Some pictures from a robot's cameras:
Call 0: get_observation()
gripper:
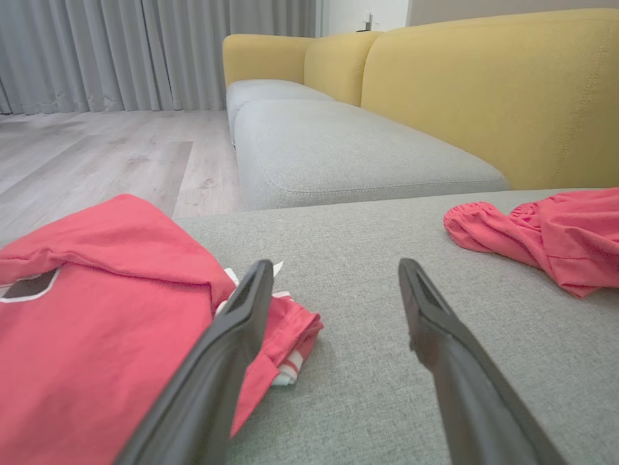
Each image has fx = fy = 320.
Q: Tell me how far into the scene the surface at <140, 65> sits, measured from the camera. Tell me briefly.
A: 3.06 metres.
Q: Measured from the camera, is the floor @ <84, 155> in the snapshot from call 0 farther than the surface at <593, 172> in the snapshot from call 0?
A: yep
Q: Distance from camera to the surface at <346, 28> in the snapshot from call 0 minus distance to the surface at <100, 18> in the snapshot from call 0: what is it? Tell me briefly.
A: -0.38 metres, approximately.
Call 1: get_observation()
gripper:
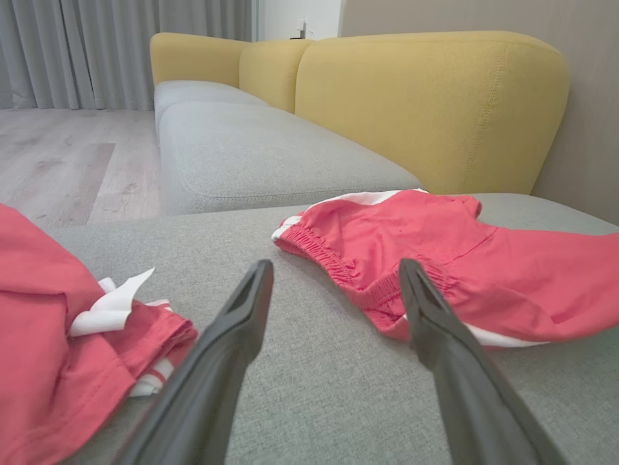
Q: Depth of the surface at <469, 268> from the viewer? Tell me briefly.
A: Roughly 0.26 metres from the viewpoint.
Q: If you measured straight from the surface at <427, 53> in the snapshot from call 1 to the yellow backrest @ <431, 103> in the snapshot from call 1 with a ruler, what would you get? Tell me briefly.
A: Roughly 0.13 metres.
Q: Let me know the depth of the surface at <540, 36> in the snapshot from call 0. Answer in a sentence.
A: The depth is 0.64 metres.
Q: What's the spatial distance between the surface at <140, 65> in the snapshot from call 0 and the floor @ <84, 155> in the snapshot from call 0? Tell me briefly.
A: Roughly 1.63 metres in a straight line.
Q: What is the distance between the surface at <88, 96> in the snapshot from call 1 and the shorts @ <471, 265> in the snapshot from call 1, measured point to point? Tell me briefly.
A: Close to 3.68 metres.
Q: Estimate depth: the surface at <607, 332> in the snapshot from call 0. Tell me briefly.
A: About 0.20 metres.
